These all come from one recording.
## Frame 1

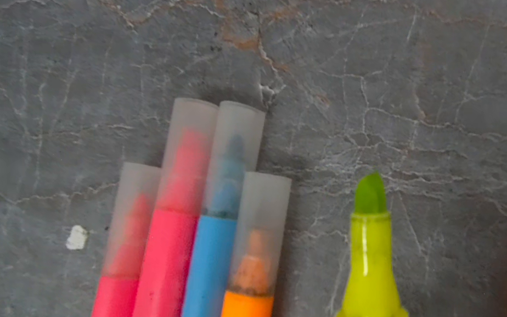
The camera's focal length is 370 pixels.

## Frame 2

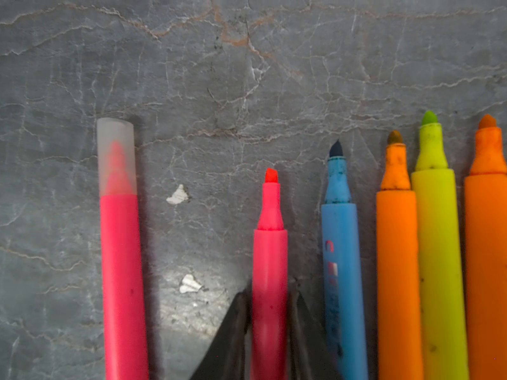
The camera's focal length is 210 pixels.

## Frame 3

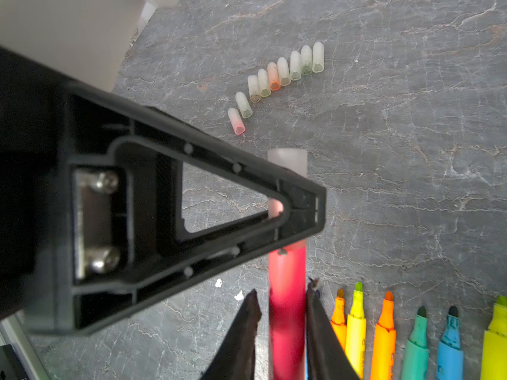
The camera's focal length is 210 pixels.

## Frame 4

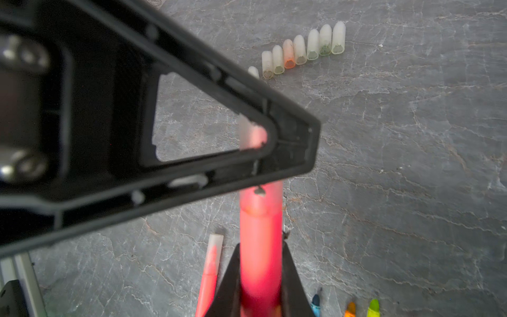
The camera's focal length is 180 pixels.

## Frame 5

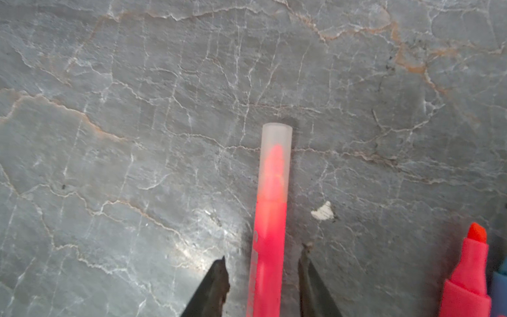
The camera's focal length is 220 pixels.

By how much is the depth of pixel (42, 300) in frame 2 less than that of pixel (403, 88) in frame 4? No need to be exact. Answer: 71mm
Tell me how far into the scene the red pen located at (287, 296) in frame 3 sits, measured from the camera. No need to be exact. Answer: 81mm
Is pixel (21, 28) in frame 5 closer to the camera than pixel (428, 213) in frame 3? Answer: yep
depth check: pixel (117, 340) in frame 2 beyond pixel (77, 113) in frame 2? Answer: nope
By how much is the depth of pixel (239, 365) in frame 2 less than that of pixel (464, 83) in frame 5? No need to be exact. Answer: 28mm
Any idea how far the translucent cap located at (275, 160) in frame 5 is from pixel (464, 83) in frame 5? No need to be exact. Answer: 102mm
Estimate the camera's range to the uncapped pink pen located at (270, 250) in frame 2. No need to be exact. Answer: 88mm
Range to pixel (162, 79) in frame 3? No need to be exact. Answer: 429mm
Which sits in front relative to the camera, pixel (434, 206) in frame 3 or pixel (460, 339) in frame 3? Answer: pixel (460, 339) in frame 3
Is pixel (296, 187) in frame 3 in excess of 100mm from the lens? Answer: nope
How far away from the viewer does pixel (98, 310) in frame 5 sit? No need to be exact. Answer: 129mm
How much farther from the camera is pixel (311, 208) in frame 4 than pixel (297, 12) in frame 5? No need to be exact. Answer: 59mm
